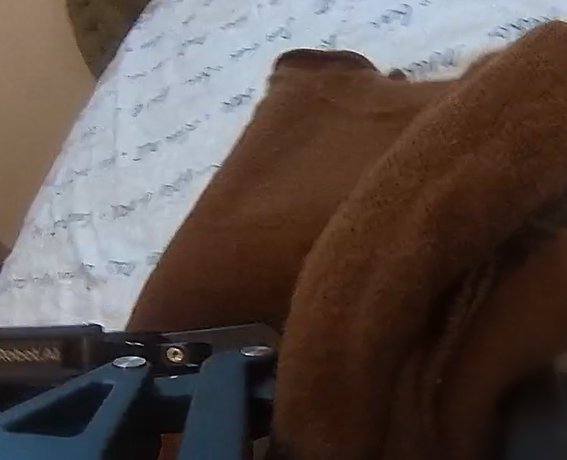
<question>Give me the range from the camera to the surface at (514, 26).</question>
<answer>26 cm</answer>
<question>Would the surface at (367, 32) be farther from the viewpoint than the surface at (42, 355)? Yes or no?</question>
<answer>Yes</answer>
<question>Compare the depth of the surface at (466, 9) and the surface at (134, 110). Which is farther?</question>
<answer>The surface at (134, 110)</answer>
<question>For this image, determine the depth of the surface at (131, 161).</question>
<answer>55 cm</answer>
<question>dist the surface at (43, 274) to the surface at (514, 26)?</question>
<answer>50 cm</answer>
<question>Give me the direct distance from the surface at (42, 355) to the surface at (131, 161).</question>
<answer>41 cm</answer>
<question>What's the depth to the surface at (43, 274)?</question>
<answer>57 cm</answer>
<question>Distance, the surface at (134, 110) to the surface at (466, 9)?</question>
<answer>41 cm</answer>
